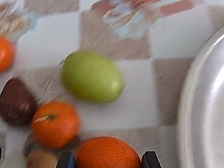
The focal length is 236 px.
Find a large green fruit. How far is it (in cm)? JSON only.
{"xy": [91, 76], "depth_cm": 16.5}
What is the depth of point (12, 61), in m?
0.206
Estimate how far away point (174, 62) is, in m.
0.196
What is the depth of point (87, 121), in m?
0.187
